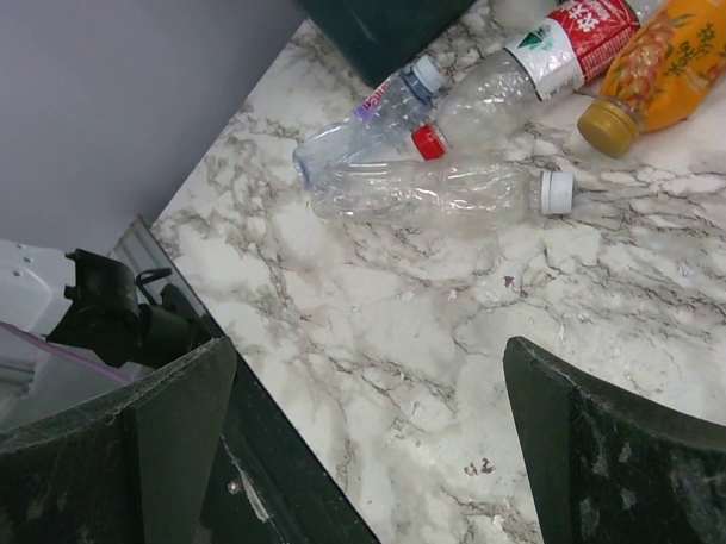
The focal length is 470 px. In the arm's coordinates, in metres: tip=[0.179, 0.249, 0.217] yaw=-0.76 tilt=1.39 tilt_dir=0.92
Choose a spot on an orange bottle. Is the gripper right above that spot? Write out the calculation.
Orange bottle: at (663, 74)
Going straight down, the gripper lands at: (534, 443)
Offset right in the picture ≈ 0.133 m
Offset up in the picture ≈ 0.213 m
Picture right, in the arm's axes = (cos(yaw), sin(yaw)) = (cos(-0.76), sin(-0.76)) = (0.725, -0.689)
Picture up, in the arm's axes = (-sin(yaw), cos(yaw)) = (0.689, 0.725)
Move = offset right × picture right + offset up × picture up = 0.133 × (0.725, -0.689) + 0.213 × (0.689, 0.725) = (0.243, 0.063) m
Target = tip + move = (0.179, 0.249) + (0.243, 0.063) = (0.422, 0.312) m
Distance to move = √(0.243² + 0.063²) = 0.251 m
Lined up (within 0.02 m)? 0.251 ≥ 0.02, so no
